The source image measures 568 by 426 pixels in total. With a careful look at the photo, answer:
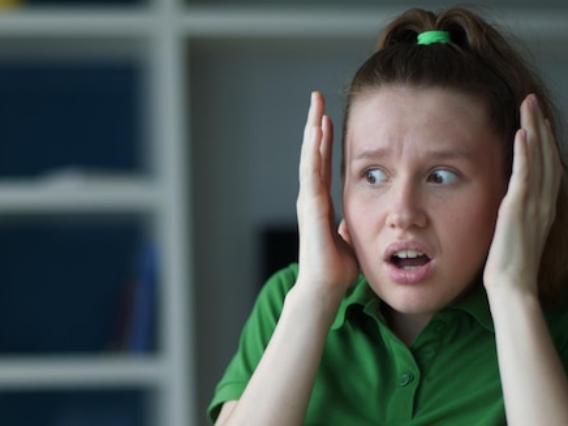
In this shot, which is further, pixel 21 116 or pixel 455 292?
pixel 21 116

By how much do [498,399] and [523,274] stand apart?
11 centimetres

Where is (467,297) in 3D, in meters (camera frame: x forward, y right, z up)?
(1.17, 0.17, -0.08)

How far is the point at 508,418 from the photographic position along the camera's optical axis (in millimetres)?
1046

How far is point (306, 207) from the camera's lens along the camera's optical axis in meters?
1.19

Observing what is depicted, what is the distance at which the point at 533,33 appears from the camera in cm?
351

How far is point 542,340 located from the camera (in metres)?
1.06

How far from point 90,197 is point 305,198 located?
232 cm

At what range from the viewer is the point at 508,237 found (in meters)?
1.09

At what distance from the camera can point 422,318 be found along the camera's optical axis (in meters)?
1.17

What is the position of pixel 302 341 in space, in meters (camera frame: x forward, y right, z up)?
(1.12, 0.02, -0.11)

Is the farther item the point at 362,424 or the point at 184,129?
the point at 184,129

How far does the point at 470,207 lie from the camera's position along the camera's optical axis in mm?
1110

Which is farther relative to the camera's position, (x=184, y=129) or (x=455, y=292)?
(x=184, y=129)

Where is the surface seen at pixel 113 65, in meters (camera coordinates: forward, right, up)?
(3.87, -0.52, 0.45)

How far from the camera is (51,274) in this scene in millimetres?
3813

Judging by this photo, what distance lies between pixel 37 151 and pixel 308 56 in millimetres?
862

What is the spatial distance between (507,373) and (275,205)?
272 cm

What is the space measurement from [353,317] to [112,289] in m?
2.70

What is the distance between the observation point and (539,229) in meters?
1.11

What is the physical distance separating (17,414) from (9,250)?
0.49 meters
